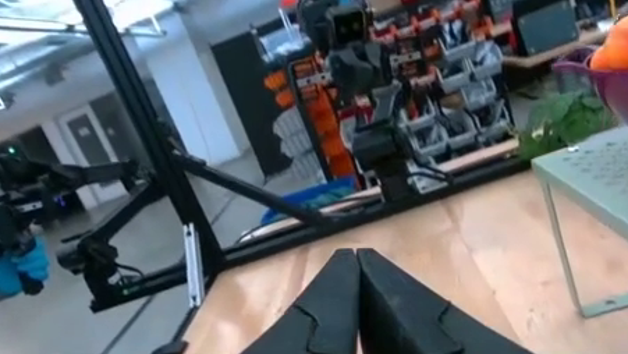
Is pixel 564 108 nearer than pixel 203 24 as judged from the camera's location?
Yes

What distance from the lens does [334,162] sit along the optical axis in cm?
289.9

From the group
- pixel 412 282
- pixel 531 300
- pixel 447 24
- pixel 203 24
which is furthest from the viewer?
pixel 203 24

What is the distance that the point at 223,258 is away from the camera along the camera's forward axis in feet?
2.732

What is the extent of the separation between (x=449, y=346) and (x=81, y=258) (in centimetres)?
90.2

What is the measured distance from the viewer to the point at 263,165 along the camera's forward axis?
4880 mm

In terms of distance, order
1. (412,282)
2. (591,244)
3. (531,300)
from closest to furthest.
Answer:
(412,282), (531,300), (591,244)

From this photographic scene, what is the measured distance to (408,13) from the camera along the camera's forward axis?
225.6 cm

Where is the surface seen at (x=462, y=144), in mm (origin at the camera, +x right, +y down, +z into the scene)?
(769, -168, 2341)

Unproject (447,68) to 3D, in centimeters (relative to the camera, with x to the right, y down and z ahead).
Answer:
(66.7, -53.7, 227.1)

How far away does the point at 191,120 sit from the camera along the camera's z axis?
511.1cm

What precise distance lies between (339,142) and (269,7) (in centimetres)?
264.0

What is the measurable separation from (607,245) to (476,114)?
1.993 m

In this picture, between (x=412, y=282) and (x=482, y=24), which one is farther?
(x=482, y=24)

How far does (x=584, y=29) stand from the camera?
7.390 ft

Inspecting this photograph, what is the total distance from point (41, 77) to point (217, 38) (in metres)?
1.920

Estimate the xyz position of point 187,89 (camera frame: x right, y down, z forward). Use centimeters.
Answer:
(-141.9, -97.1, 505.5)

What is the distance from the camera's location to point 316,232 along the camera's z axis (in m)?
0.797

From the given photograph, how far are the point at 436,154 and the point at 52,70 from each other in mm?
4313

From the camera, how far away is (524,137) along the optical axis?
69.9 cm

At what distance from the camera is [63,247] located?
32.21 inches

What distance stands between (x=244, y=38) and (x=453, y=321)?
192.58 inches

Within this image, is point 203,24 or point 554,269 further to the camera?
point 203,24
